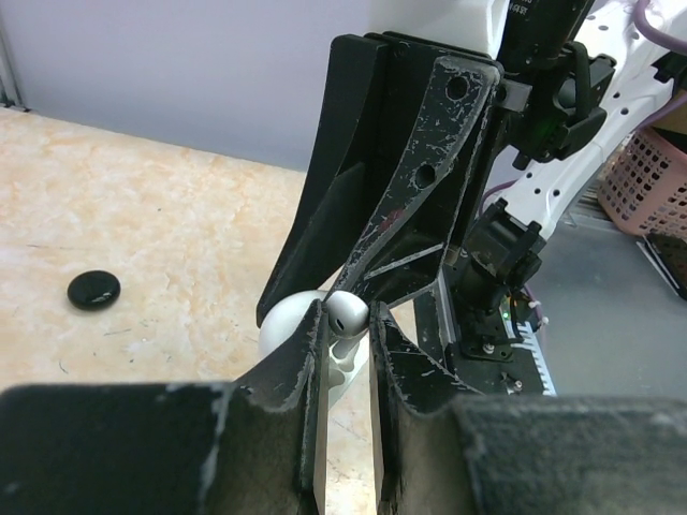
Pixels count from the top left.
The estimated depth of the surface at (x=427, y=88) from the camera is 15.1 cm.
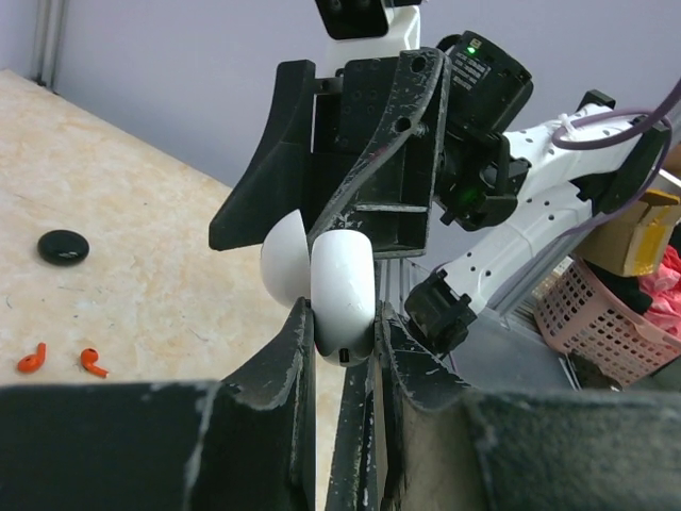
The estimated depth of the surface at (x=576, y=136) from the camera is 39.1 cm.
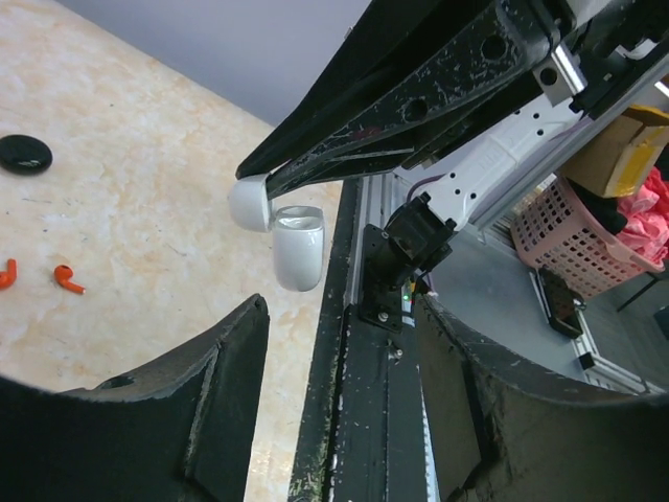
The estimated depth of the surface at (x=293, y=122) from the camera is 16.3 cm.
